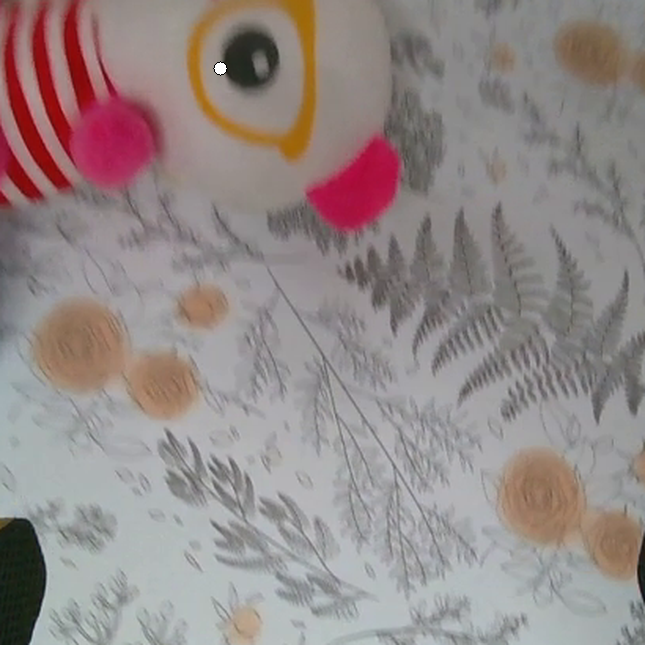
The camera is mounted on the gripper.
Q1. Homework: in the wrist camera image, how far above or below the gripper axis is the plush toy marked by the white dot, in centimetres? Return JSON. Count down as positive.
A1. {"down_cm": -5.8}

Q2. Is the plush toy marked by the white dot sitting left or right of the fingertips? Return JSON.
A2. {"result": "left"}

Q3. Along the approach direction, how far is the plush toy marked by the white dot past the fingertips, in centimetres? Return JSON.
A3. {"result_cm": 16.0}

